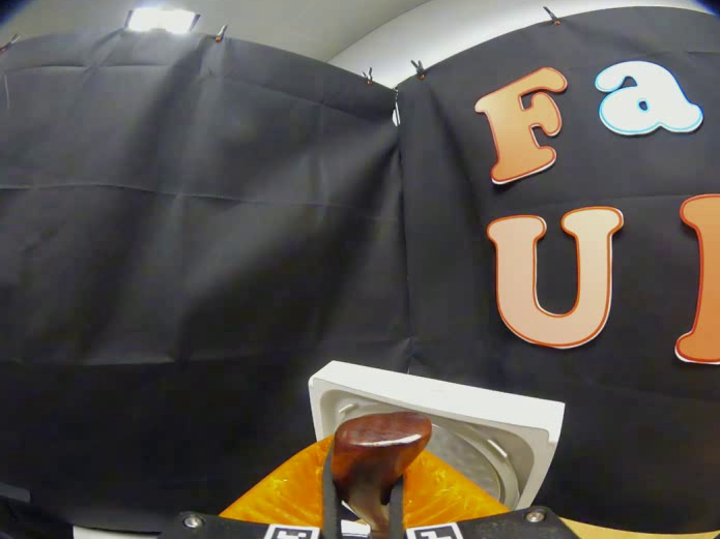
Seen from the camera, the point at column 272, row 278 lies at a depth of 88 centimetres.
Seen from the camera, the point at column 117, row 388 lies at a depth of 59 centimetres.
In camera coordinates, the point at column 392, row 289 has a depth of 101 centimetres.
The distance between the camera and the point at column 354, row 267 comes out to 99 centimetres.
